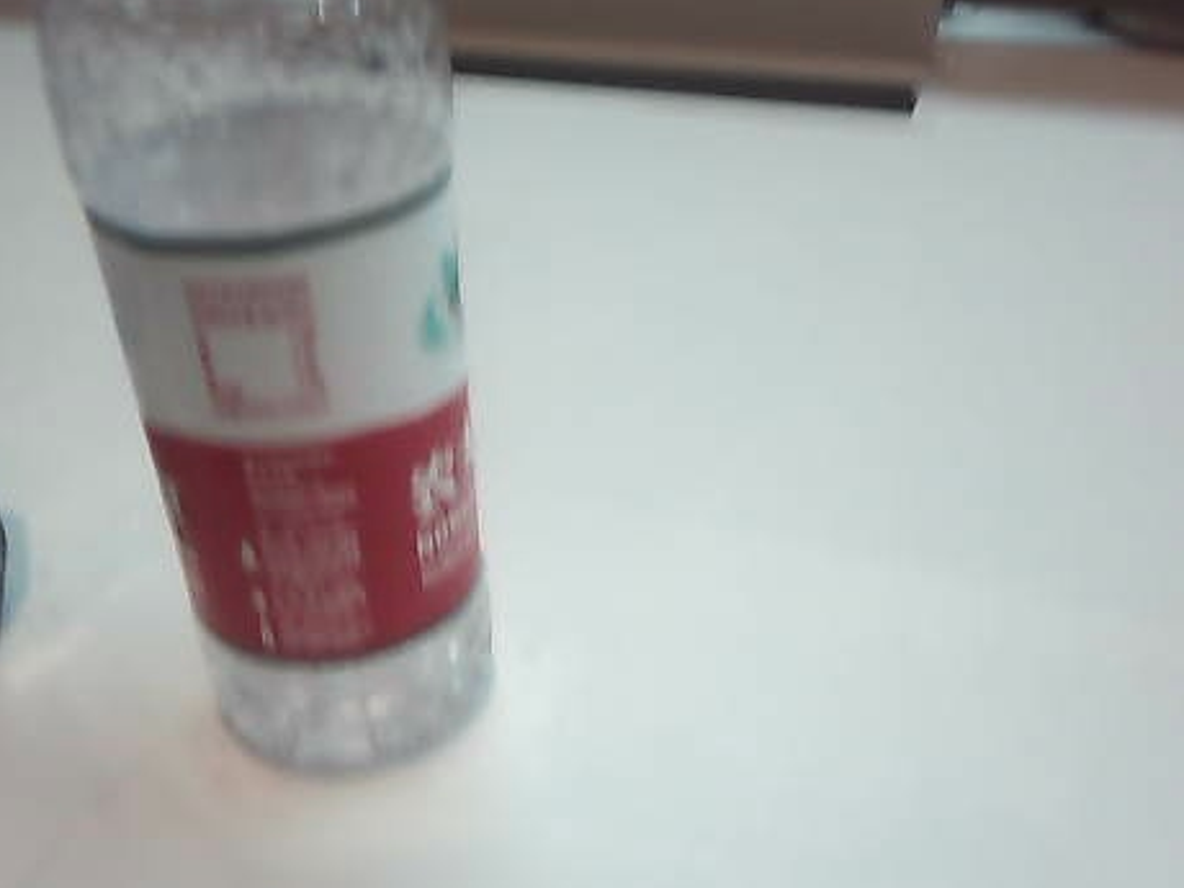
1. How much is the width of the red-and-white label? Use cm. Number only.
5.6
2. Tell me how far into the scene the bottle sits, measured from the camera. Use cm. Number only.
15.8
